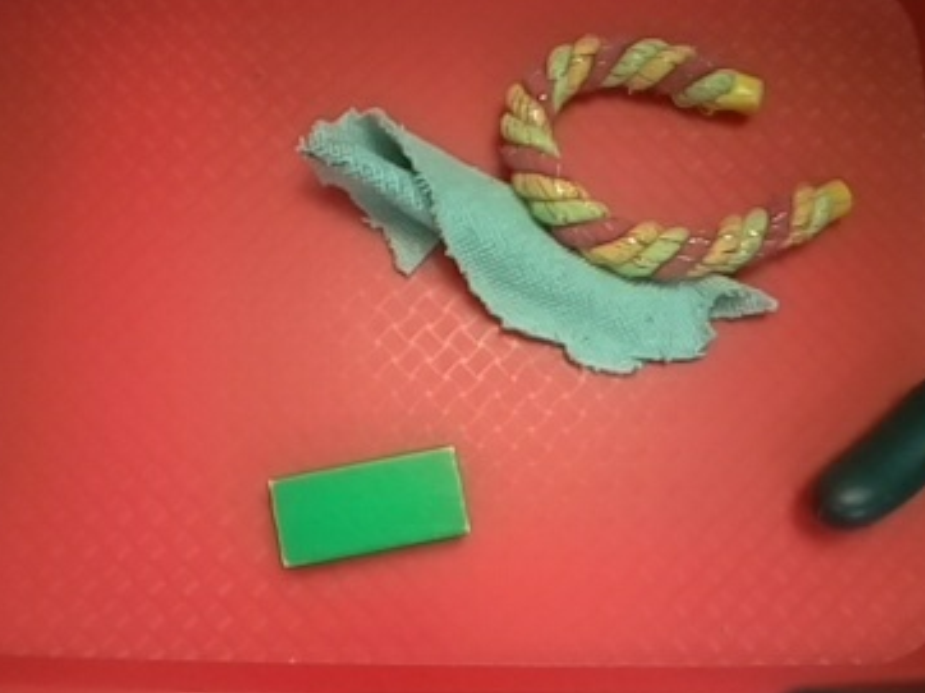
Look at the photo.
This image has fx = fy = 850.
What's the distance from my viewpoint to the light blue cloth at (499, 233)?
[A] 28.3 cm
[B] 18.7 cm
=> A
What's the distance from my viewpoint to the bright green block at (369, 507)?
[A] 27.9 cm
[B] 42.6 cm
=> A
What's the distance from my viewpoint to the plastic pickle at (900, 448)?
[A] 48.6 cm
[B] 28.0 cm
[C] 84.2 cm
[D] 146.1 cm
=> B
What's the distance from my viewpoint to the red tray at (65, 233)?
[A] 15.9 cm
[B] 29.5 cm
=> B
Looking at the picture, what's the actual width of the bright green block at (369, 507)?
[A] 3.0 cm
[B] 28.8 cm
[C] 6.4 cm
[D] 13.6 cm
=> A
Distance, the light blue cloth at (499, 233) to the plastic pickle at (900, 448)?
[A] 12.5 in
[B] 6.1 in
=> B
